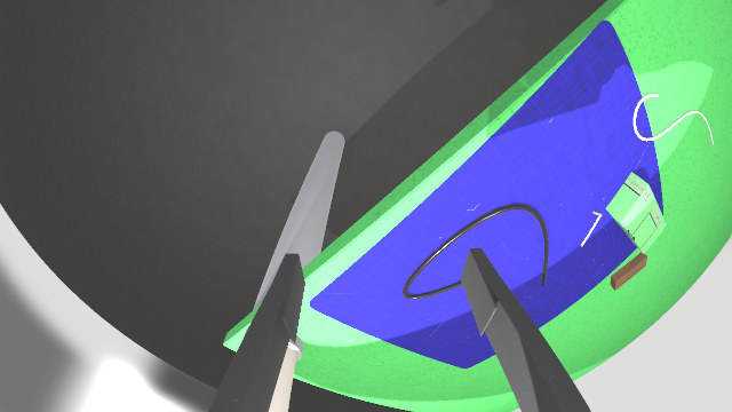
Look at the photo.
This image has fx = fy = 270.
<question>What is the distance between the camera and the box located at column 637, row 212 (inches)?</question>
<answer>7.8 in</answer>
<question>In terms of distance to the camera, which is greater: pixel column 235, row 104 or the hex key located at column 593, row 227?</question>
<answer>pixel column 235, row 104</answer>
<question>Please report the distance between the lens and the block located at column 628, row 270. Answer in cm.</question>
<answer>27.9 cm</answer>
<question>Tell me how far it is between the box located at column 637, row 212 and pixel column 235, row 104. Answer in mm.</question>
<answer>1281 mm</answer>
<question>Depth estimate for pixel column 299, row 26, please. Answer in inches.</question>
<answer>34.0 in</answer>
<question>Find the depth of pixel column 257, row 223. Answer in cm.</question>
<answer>135.1 cm</answer>
